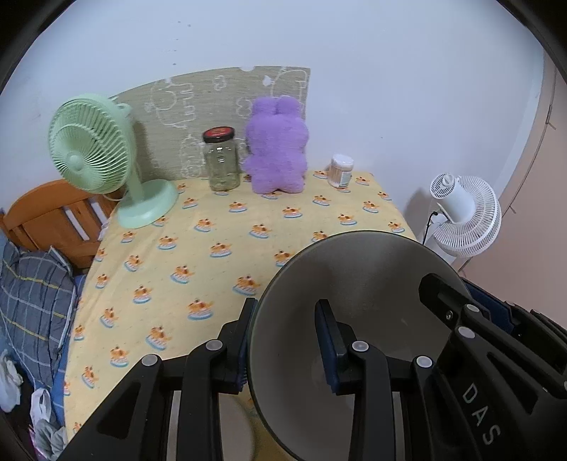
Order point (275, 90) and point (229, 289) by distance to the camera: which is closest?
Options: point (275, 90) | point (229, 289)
point (229, 289)
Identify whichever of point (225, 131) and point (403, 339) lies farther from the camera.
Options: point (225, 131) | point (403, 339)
point (225, 131)
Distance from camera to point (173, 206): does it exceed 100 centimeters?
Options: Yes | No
No
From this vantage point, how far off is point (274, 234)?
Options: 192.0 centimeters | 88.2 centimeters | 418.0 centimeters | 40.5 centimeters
40.5 centimeters
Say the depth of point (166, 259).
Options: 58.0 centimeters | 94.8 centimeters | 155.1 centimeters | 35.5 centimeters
35.5 centimeters
